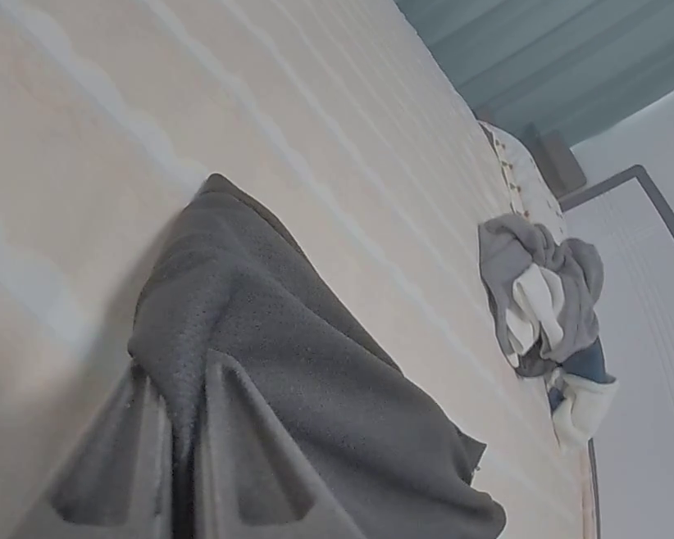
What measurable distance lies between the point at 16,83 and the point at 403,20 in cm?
114.3

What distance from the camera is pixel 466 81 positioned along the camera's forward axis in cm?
160.2

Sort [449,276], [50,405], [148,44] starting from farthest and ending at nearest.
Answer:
1. [449,276]
2. [148,44]
3. [50,405]

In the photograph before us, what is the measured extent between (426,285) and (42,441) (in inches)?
12.35

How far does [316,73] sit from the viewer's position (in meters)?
0.321

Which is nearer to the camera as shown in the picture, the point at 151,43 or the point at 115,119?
the point at 115,119

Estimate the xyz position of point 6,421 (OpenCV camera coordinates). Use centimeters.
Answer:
(-7.4, 4.3, 8.4)

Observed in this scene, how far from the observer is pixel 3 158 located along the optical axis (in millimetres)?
94

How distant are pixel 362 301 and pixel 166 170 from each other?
0.480 feet

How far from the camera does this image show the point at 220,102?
0.196m

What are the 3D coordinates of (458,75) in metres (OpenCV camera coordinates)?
(0.507, -0.705, 1.587)

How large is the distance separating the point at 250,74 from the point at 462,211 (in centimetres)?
43.0

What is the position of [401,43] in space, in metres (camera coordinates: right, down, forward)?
(0.148, -0.423, 0.782)

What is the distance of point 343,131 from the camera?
12.85 inches

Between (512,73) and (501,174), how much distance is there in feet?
1.937

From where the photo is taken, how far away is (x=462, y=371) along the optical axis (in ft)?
1.272

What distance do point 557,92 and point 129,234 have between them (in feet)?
6.150

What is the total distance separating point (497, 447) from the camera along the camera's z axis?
424mm

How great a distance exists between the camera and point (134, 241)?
0.432 feet

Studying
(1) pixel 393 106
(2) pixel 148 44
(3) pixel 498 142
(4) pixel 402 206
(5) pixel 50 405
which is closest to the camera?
(5) pixel 50 405

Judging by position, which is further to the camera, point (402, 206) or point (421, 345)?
point (402, 206)

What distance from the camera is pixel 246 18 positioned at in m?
0.251

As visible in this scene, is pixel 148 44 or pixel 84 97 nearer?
pixel 84 97
